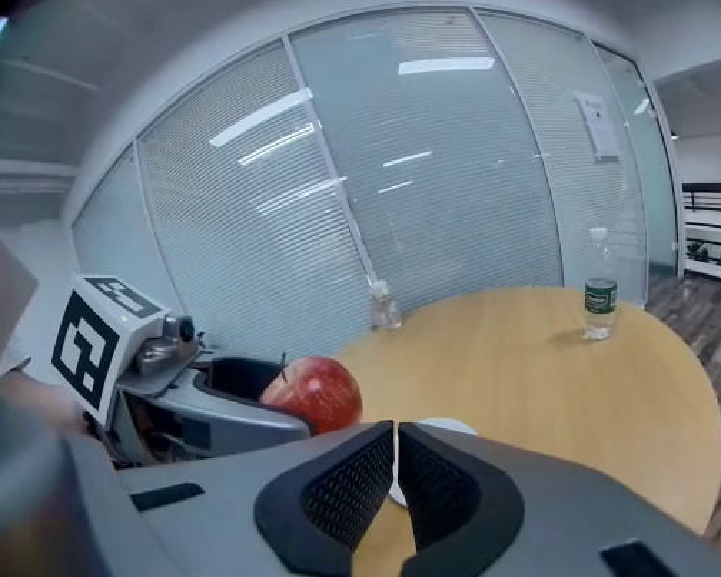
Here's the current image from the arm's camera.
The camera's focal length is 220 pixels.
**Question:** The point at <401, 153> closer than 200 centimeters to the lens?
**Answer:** Yes.

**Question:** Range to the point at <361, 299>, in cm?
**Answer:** Around 103.5 centimeters.

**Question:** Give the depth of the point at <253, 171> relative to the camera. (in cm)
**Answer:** Around 96.0 centimeters.

